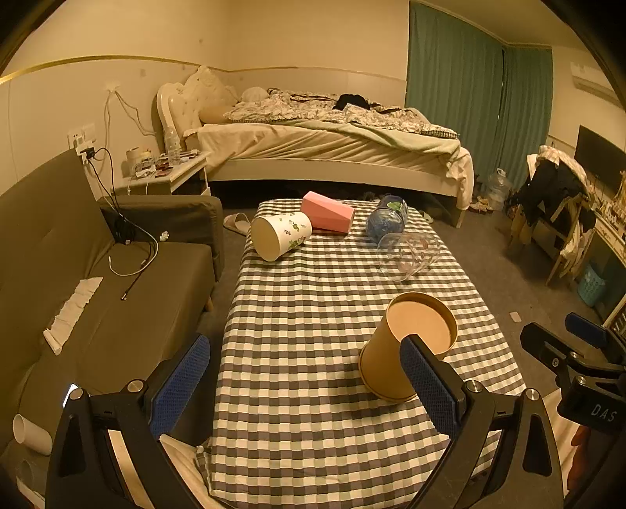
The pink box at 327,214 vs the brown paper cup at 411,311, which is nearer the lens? Looks like the brown paper cup.
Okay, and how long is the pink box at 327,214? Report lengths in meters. Roughly 0.10m.
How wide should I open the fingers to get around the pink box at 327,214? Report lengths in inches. Close to 2in.
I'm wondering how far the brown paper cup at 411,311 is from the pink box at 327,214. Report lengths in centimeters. About 26cm apart.
